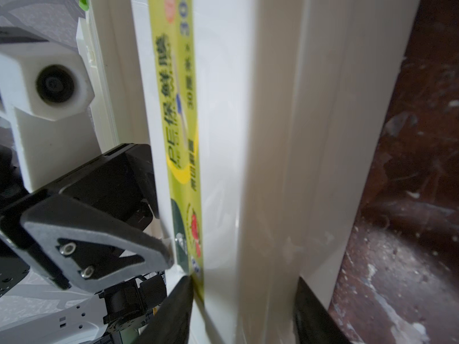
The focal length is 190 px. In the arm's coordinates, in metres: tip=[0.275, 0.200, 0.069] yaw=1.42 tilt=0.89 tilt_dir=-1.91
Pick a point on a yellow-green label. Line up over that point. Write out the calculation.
Yellow-green label: pixel (170, 12)
Where the gripper would land: (241, 283)
Error right in the image ≈ -0.004 m
Error up in the image ≈ 0.101 m
Image right, in the arm's axes = (cos(yaw), sin(yaw)) = (cos(1.42), sin(1.42)) = (0.150, 0.989)
Image up, in the arm's axes = (-sin(yaw), cos(yaw)) = (-0.989, 0.150)
Move = error right × image right + error up × image up = -0.004 × (0.150, 0.989) + 0.101 × (-0.989, 0.150) = (-0.100, 0.011) m
New position = tip + move = (0.275, 0.200) + (-0.100, 0.011) = (0.175, 0.211) m
Length of the move = √((-0.100)² + 0.011²) = 0.101 m
Lined up before the move (within 0.02 m)? 0.101 ≥ 0.02, so no
